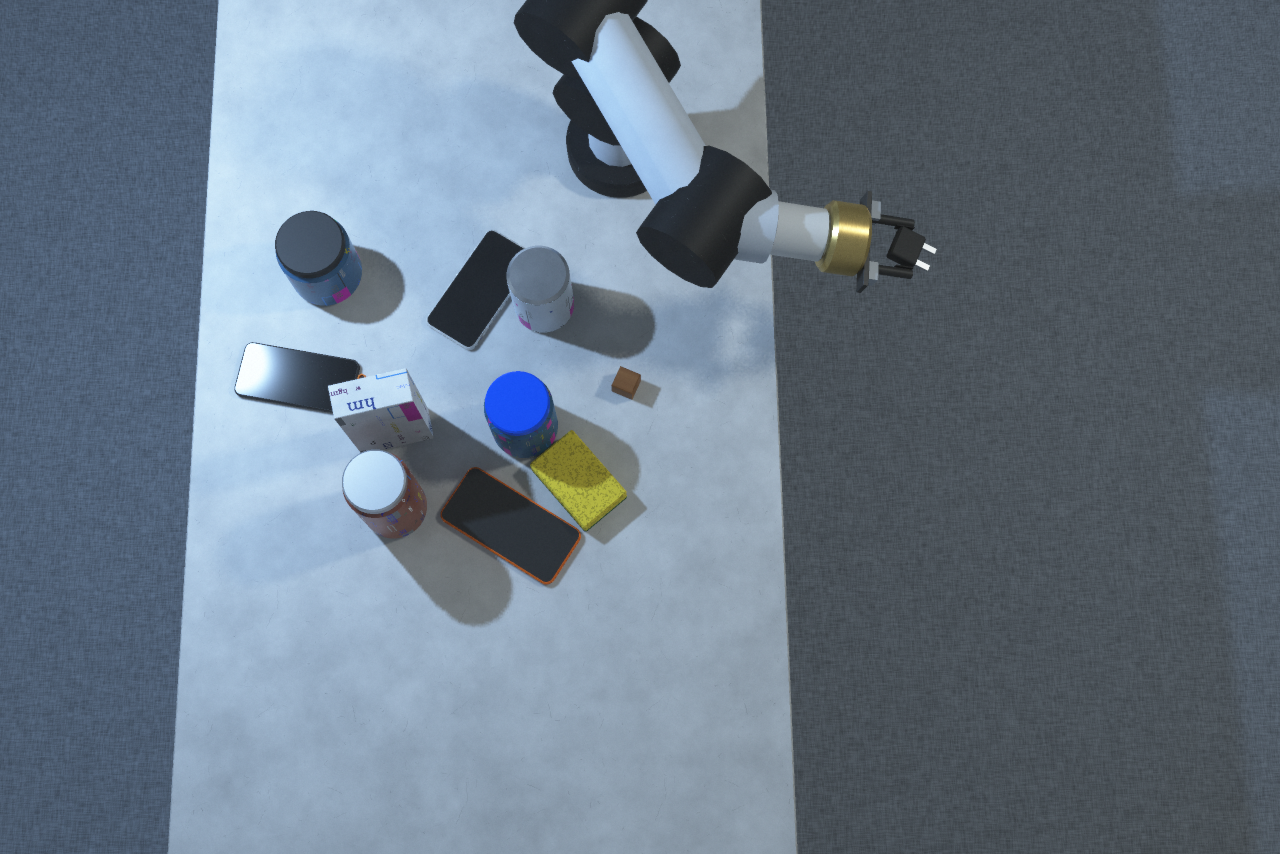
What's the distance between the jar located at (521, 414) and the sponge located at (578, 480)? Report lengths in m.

About 0.12 meters, straight-line.

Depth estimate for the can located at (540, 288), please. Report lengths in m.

The depth is 1.78 meters.

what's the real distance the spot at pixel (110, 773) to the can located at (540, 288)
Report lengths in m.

About 1.20 meters.

